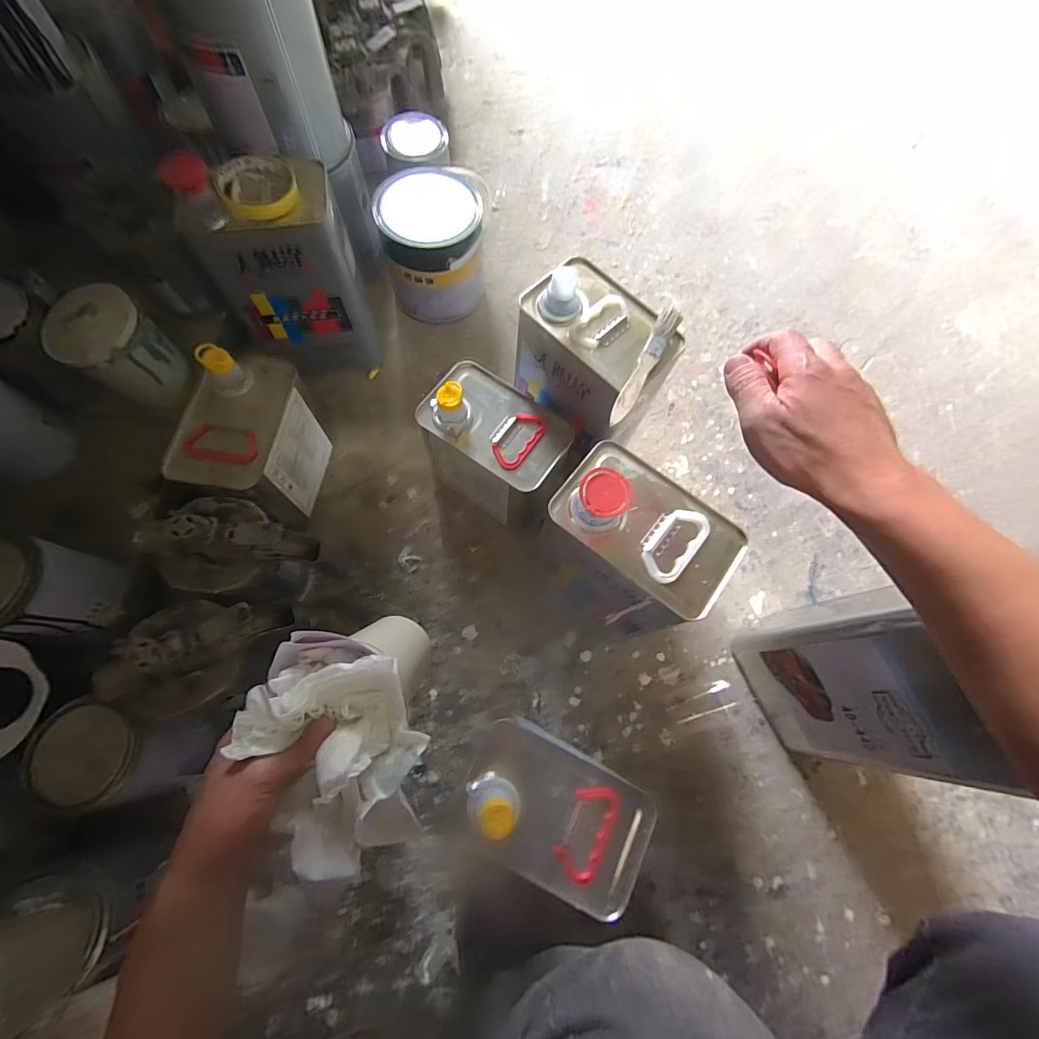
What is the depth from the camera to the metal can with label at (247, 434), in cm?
61.1
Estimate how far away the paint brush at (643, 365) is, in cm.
48.2
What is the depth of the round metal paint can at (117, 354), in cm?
60.7
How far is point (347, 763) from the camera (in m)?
0.311
